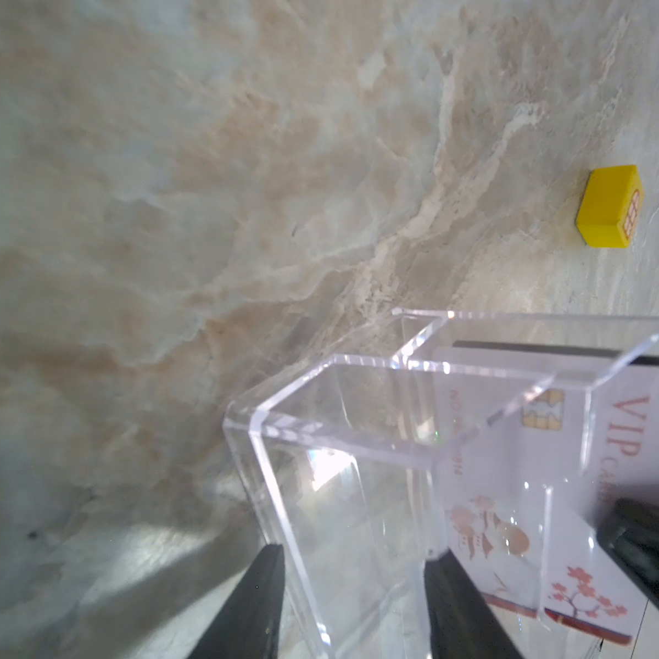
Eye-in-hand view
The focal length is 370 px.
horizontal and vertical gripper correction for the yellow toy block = Right: 14 centimeters / up: 7 centimeters
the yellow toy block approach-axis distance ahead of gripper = 14 centimeters
